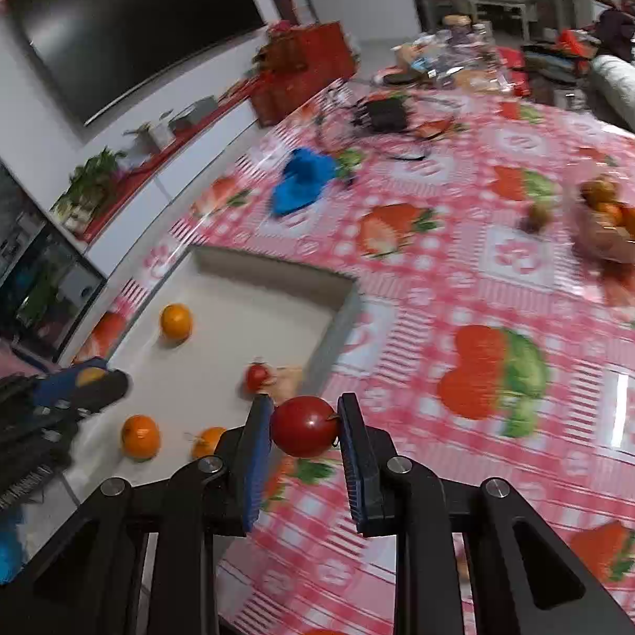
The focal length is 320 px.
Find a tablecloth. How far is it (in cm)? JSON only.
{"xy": [486, 276], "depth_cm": 24.3}
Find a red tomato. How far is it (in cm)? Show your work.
Pixel: (305, 426)
Edge pixels: (305, 395), (305, 459)
Span in the image = 459 - 395 = 64 px
True span: about 2.3 cm
Depth = focal length * true span / span in the image = 320 * 2.3 / 64 = 11.5 cm
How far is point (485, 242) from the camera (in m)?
0.26
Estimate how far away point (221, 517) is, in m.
0.06
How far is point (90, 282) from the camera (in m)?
1.31
